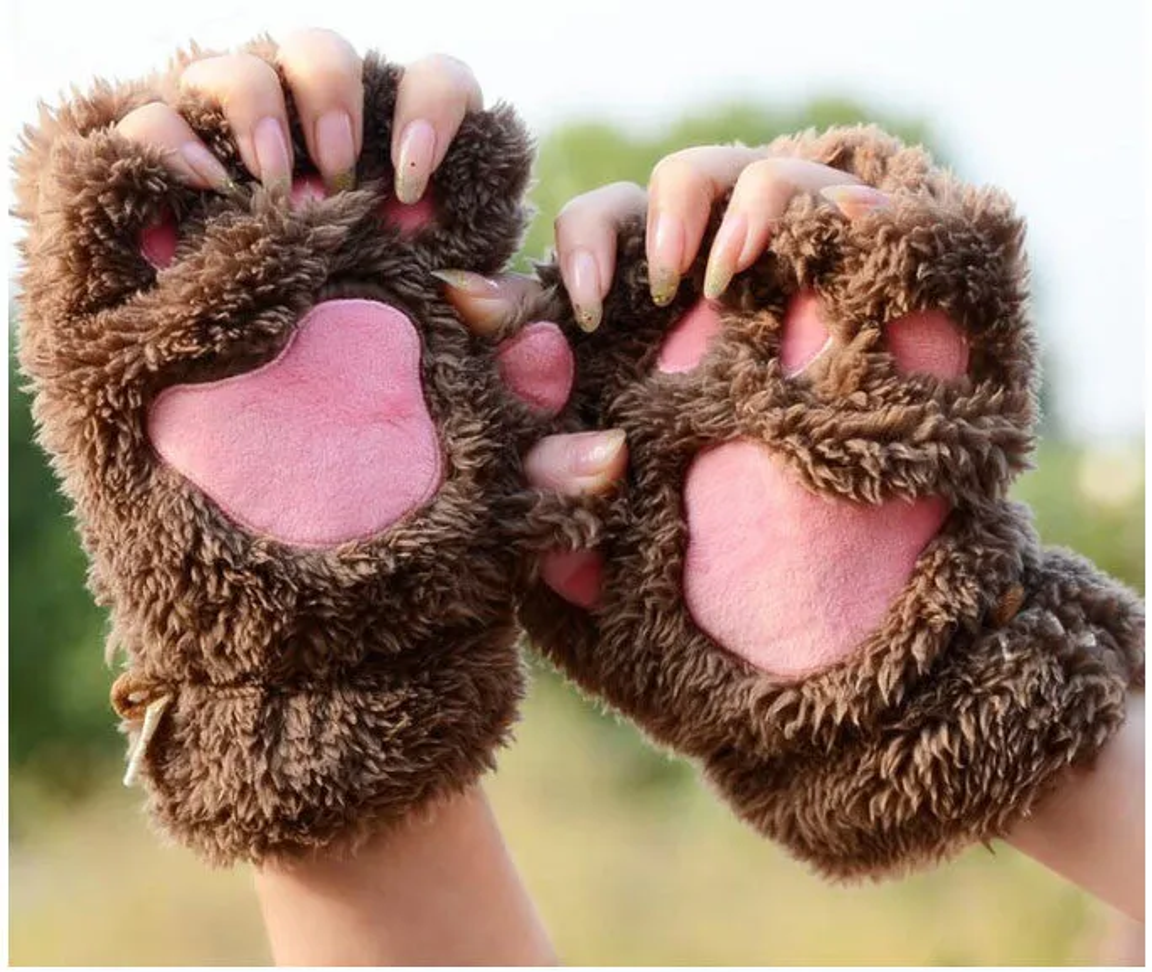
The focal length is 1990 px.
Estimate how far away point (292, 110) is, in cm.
46.1
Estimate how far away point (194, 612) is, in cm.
44.3
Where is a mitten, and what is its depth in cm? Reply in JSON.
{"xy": [287, 464], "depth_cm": 44.6}
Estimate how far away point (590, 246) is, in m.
0.479
